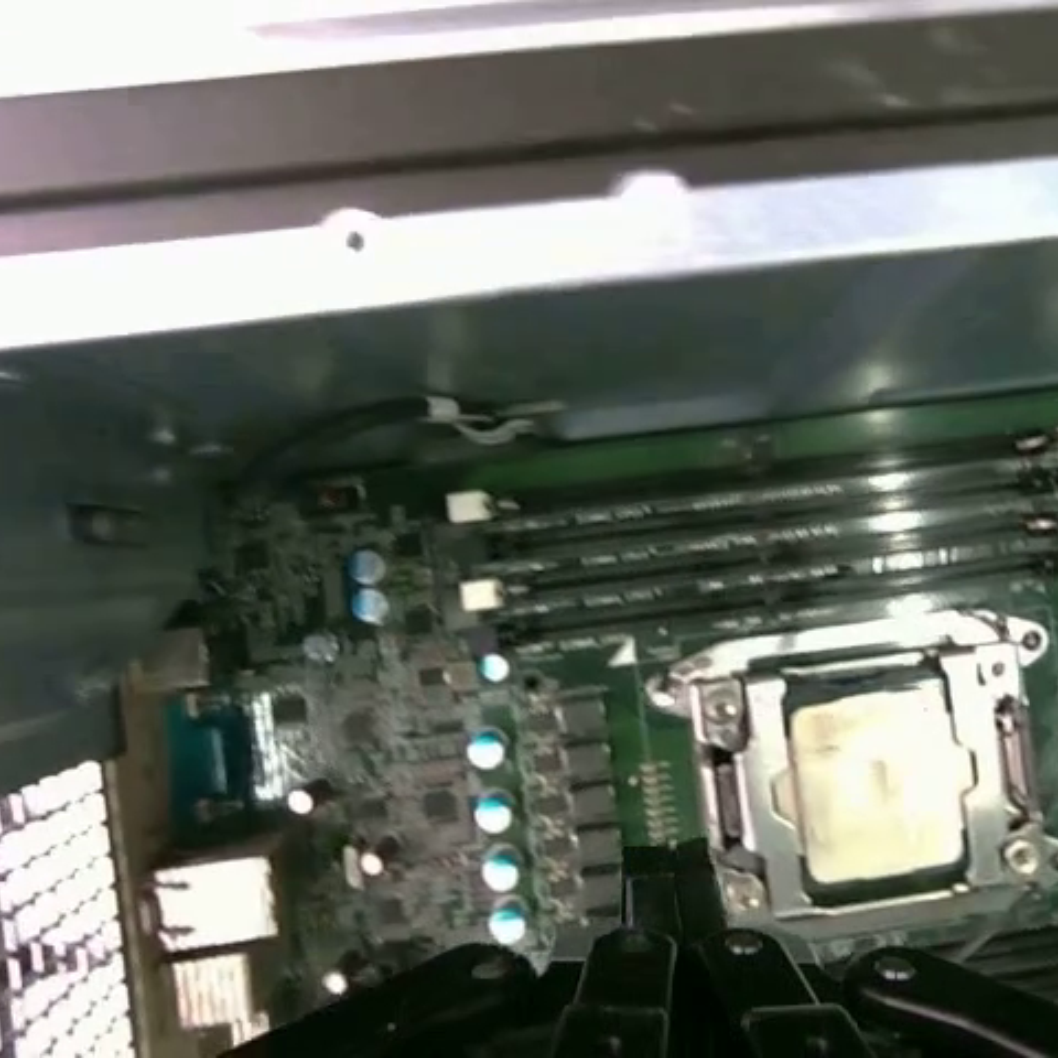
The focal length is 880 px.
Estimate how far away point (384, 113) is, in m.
0.066
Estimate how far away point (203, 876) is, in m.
0.179
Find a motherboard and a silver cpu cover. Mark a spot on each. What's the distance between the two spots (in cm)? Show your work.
Motherboard: at (966, 671), depth ≈ 21.3 cm
Silver cpu cover: at (865, 759), depth ≈ 21.0 cm
Difference in the image plane ≈ 3.3 cm
Depth difference = 21.3 - 21.0 = 0.3 cm
Distance = √(difference in the image plane² + depth difference²) = √(3.3² + 0.3²) = 3.3 cm
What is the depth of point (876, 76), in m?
0.068
